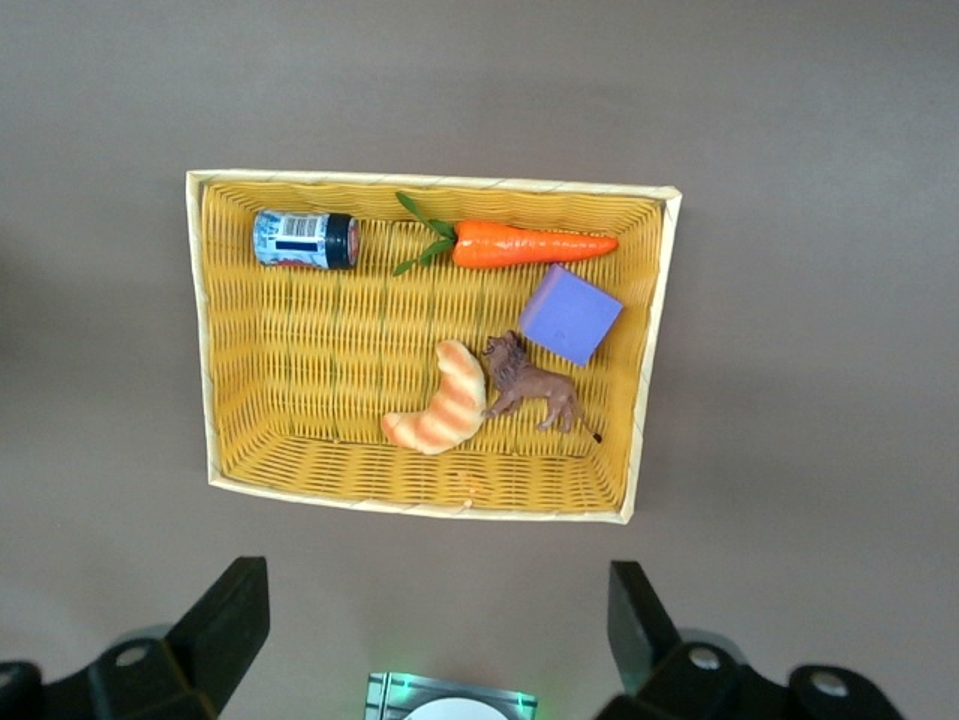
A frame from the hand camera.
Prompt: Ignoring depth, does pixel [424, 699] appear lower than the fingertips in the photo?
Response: yes

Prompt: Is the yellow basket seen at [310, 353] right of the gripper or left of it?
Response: left

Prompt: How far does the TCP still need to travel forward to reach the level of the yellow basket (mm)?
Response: 395 mm

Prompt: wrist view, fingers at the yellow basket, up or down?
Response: up

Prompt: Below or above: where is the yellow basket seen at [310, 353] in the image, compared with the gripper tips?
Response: above

